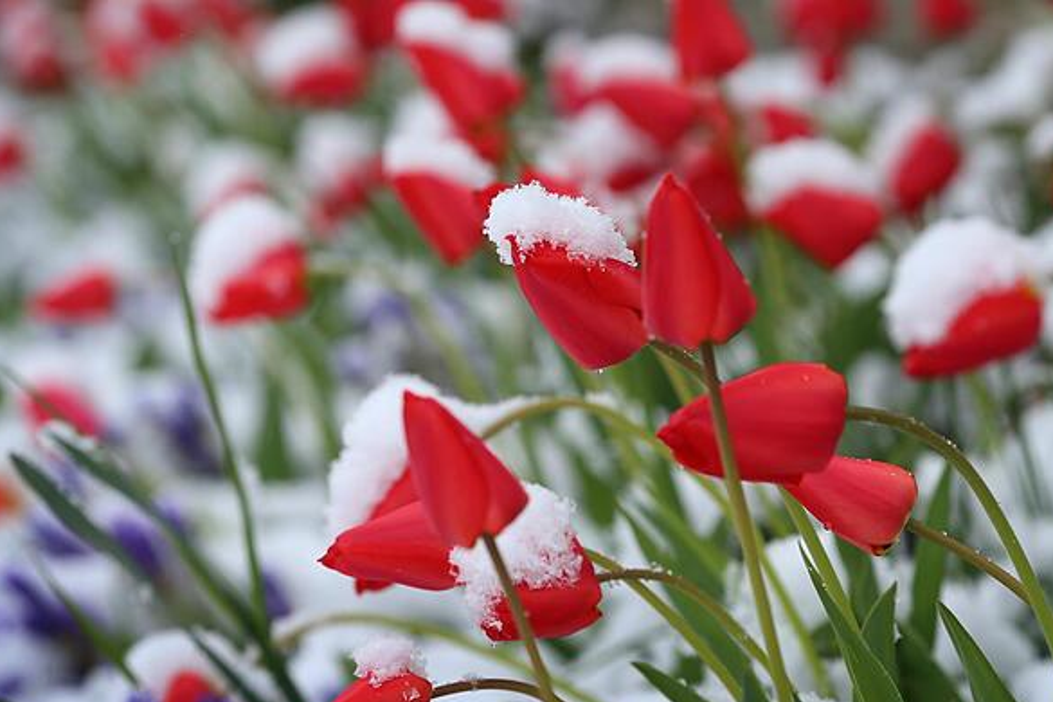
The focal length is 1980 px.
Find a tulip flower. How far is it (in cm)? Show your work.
Position in the image: (765, 423)
Opposite edges: (666, 445), (846, 404)
Size in pixels = sqrt((846 - 666)^2 + (445 - 404)^2) = 185 px
True size ≈ 5.0 cm
Depth = focal length * true size / size in pixels = 1980 * 5.0 / 185 = 53.5 cm
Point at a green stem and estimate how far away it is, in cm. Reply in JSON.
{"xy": [753, 562], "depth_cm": 56.4}
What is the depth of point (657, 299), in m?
0.529
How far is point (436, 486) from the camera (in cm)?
52.3
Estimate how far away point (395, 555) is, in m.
0.562
